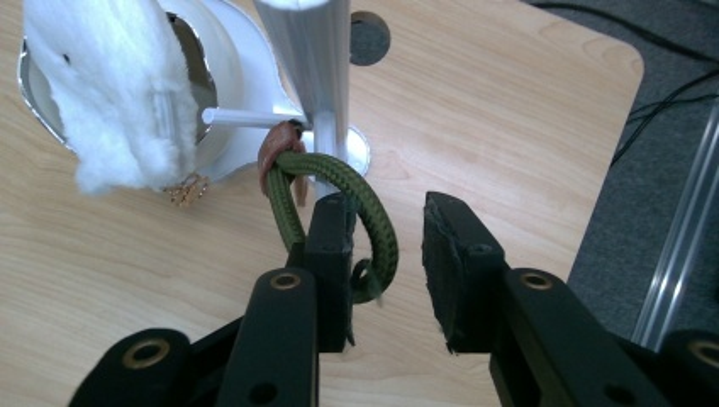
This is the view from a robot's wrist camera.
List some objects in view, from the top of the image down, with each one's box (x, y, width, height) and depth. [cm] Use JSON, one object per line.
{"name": "white cotton", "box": [24, 0, 173, 193], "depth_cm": 16.7}
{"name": "black cable", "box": [531, 2, 188, 62], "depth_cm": 98.2}

